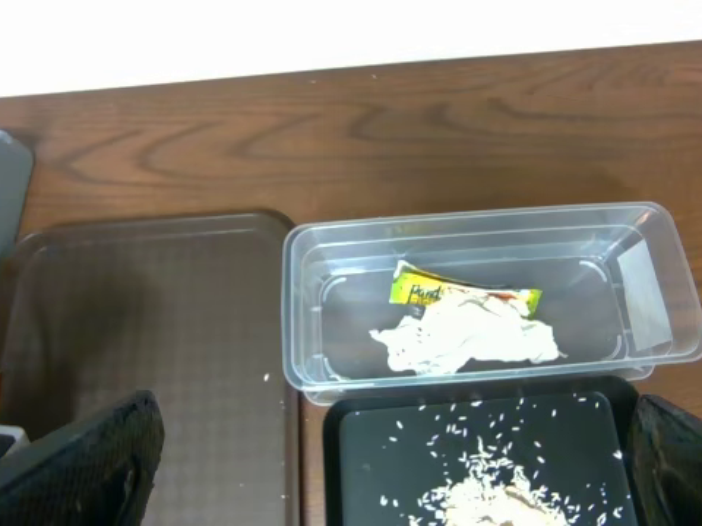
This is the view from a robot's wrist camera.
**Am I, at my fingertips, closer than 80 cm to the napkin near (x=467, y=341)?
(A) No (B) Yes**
(B)

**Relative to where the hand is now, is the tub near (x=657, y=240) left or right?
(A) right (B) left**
(A)

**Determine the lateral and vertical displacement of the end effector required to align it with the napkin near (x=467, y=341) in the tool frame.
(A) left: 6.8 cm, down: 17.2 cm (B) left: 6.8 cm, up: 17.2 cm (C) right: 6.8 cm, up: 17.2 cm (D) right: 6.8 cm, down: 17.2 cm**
(D)

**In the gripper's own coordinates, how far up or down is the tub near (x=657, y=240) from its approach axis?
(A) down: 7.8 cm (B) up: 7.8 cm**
(A)

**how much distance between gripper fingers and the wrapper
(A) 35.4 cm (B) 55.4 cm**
(A)

